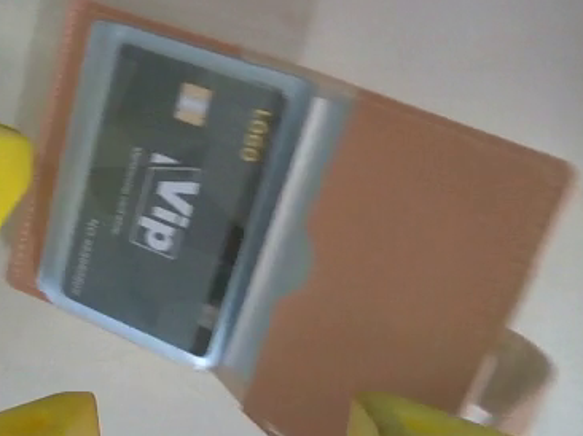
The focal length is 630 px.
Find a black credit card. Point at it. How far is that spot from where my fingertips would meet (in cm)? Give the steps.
Where the fingertips would meet: at (224, 424), depth ≈ 9.4 cm
Black credit card: at (188, 129), depth ≈ 18.4 cm
Ahead = object depth - fingertip depth = 18.4 - 9.4 = 9.0 cm
Right of the fingertips ≈ -0.9 cm
Down from the fingertips ≈ -5.4 cm
Distance = √(ahead² + right² + down²) = √(9.0² + (-0.9)² + (-5.4)²) = 10.5 cm
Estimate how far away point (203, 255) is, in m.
0.191
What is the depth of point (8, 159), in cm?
17.3
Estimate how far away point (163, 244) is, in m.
0.193
